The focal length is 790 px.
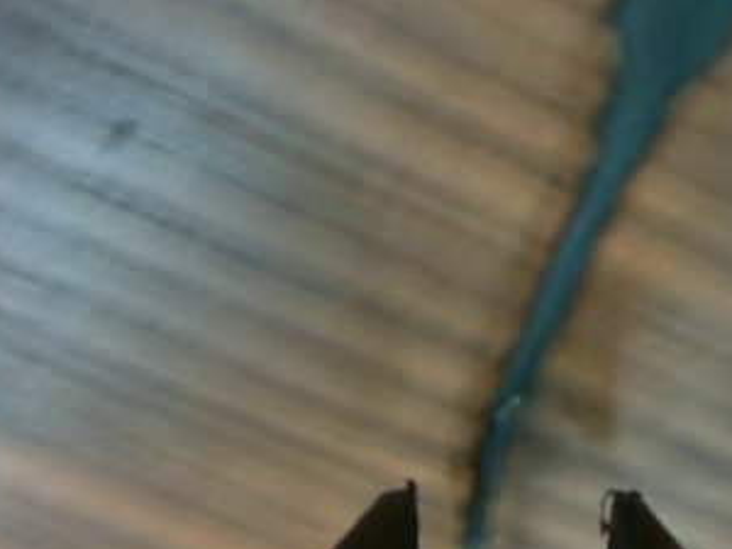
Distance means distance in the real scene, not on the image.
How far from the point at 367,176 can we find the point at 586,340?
1.28 inches

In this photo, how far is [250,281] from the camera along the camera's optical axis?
3.94 inches

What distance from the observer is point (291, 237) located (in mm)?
96

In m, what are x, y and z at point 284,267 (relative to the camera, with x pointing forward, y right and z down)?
(0.098, -0.009, -0.001)

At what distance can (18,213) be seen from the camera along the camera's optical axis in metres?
0.103

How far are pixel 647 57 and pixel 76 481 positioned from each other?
0.099 meters

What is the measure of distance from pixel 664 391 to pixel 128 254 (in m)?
0.068

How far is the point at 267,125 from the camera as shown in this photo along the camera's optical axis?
0.089 metres

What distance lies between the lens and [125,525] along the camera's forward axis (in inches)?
5.00

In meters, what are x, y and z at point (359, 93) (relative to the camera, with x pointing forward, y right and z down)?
(0.085, 0.000, -0.019)

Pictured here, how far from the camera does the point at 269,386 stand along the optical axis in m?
0.108

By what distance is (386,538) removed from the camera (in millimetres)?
81

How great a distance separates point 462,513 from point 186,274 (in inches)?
1.94

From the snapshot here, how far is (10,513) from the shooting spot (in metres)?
0.131

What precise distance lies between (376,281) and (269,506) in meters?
0.042

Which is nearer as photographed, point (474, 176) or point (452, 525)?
point (474, 176)

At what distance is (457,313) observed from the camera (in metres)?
0.096

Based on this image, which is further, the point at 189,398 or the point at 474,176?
the point at 189,398

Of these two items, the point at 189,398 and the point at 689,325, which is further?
the point at 189,398

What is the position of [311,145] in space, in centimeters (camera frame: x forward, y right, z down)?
(8.9, -0.6, -1.4)

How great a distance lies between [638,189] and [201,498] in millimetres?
77
